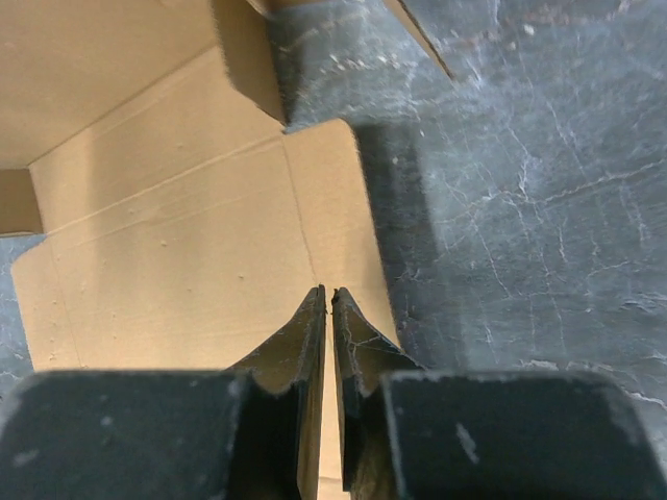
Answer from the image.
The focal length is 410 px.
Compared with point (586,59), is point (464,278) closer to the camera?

no

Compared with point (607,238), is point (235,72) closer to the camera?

no

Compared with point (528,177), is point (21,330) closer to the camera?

no

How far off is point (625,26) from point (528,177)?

54 mm

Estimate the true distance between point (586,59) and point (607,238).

61 mm

